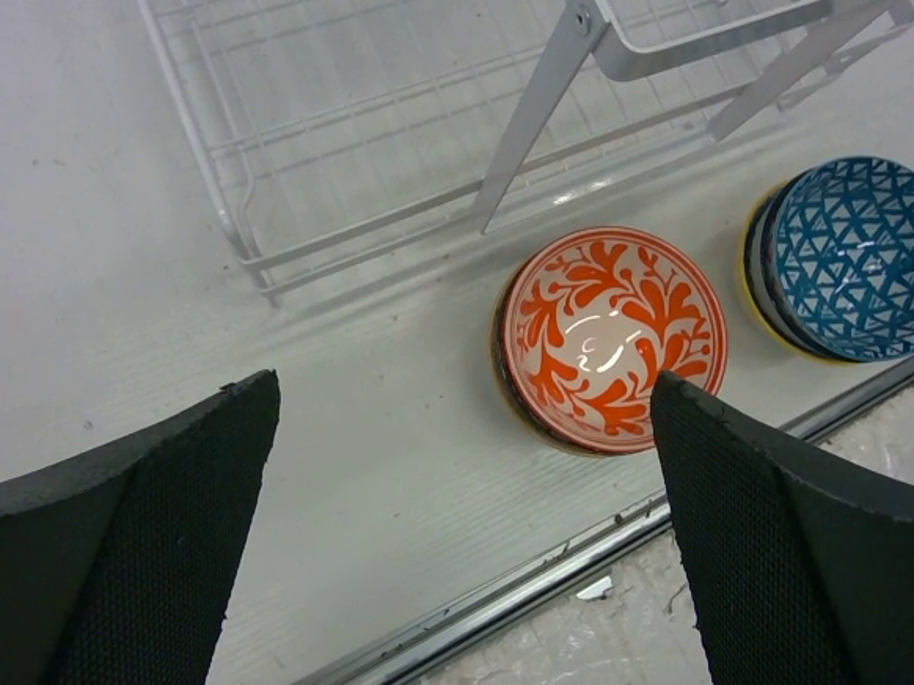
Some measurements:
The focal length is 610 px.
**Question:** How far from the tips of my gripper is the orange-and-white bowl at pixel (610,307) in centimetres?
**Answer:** 21.9 centimetres

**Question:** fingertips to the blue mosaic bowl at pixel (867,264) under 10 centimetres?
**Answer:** no

